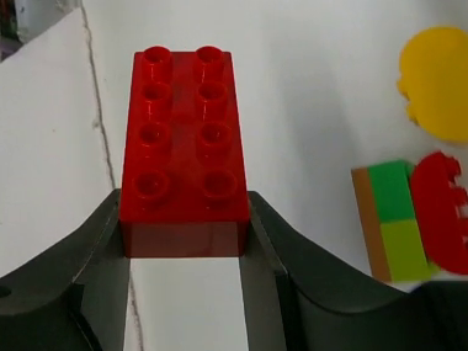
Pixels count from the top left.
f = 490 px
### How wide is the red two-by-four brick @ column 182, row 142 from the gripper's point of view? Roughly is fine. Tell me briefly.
0.03 m

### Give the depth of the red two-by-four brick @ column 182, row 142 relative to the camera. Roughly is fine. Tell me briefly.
0.13 m or so.

